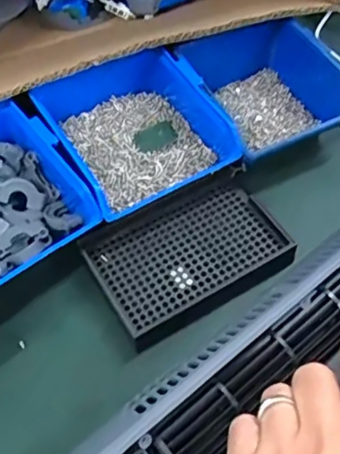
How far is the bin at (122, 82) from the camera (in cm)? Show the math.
Edge pixels: (71, 157), (200, 92)
True size ≈ 11.3 cm
Size in pixels = √((200 - 71)² + (157 - 92)²) = 144 px
Focal length ≈ 560 px
Depth = focal length × true size / size in pixels = 560 × 11.3 / 144 = 43.9 cm
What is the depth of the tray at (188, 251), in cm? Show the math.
Edge pixels: (106, 298), (264, 208)
True size ≈ 13.5 cm
Size in pixels = √((264 - 106)² + (298 - 208)²) = 182 px
Depth = focal length × true size / size in pixels = 560 × 13.5 / 182 = 41.5 cm
